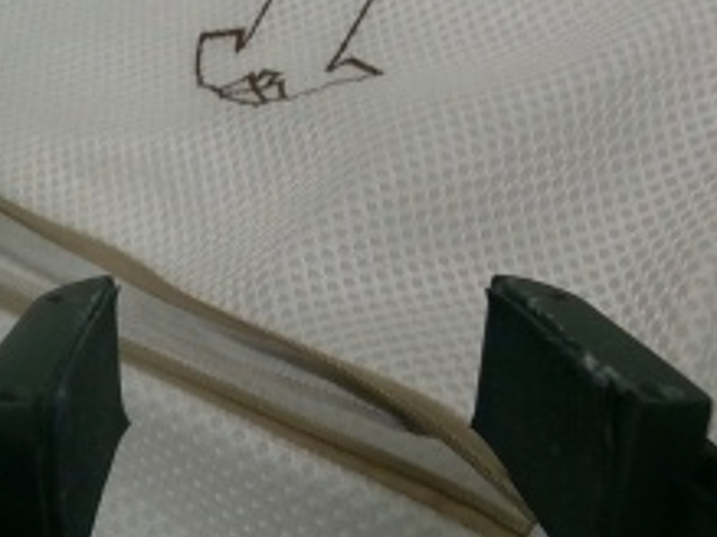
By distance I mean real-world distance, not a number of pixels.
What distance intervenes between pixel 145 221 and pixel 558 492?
0.136m

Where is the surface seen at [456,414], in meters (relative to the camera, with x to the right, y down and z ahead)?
(0.019, 0.029, 0.145)

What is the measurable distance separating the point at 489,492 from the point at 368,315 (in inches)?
1.82

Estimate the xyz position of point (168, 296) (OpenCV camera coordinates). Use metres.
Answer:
(-0.046, 0.007, 0.168)

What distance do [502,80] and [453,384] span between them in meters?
0.086

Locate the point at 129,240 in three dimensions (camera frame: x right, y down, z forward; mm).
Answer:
(-61, -8, 185)

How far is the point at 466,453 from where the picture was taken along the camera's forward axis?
140 mm

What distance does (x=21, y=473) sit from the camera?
6.6cm

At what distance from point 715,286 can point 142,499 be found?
129mm

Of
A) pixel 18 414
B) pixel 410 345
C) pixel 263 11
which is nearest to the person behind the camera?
pixel 18 414

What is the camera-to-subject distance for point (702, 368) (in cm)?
15.3

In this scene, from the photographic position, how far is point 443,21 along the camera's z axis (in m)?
0.217

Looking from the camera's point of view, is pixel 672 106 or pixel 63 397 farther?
pixel 672 106

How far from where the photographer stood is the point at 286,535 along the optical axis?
0.137 meters

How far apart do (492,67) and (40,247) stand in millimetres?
132

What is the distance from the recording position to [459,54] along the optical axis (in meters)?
0.210

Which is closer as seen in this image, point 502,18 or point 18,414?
point 18,414

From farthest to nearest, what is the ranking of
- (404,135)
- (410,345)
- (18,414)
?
(404,135) → (410,345) → (18,414)

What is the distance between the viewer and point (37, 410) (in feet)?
0.217

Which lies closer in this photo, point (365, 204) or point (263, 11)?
point (365, 204)

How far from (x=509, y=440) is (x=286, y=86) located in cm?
14.1

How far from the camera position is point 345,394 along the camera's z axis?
14.9cm

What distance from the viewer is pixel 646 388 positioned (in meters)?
0.077
